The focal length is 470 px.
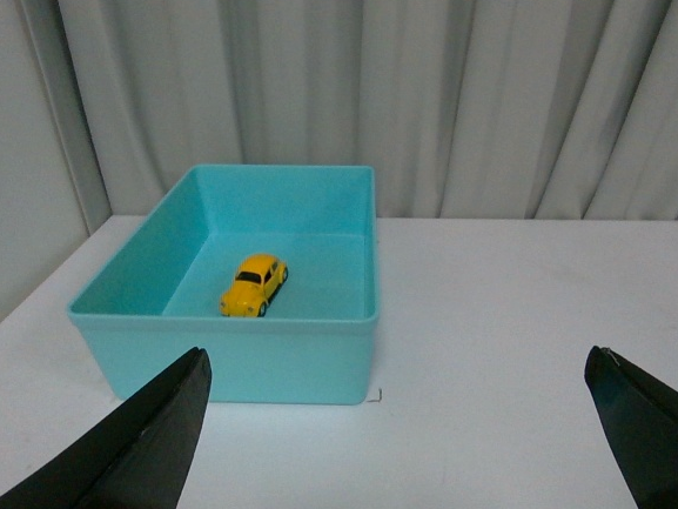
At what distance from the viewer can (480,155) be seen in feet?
2.026

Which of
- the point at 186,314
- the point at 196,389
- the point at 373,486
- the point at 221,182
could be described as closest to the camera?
the point at 196,389

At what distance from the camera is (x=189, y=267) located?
0.577 meters

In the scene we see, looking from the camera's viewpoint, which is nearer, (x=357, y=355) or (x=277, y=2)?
(x=357, y=355)

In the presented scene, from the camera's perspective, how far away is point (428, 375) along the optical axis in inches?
17.06

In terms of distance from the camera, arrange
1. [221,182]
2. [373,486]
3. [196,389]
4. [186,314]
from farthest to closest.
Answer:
[221,182]
[186,314]
[373,486]
[196,389]

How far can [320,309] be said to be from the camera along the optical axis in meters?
0.514

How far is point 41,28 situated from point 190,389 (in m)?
0.610

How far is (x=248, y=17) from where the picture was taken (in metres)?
0.546

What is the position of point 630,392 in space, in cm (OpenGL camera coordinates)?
(5.4, -2.6, -8.5)

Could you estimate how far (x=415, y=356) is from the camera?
455 mm

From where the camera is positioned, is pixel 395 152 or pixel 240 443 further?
pixel 395 152

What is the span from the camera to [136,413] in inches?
3.06

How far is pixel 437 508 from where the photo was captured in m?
0.327

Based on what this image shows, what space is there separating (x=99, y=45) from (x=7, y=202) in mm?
206

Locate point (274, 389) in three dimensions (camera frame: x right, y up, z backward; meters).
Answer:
(-0.053, -0.112, -0.391)

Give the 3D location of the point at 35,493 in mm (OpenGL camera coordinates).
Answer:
(-40, -32, -63)

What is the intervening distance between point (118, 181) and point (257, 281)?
301 millimetres

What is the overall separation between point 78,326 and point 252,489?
6.91 inches

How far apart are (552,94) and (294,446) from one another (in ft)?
1.653

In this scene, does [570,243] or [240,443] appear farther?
[570,243]

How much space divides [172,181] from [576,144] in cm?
54.7

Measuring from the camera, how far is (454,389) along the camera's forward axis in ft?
1.373
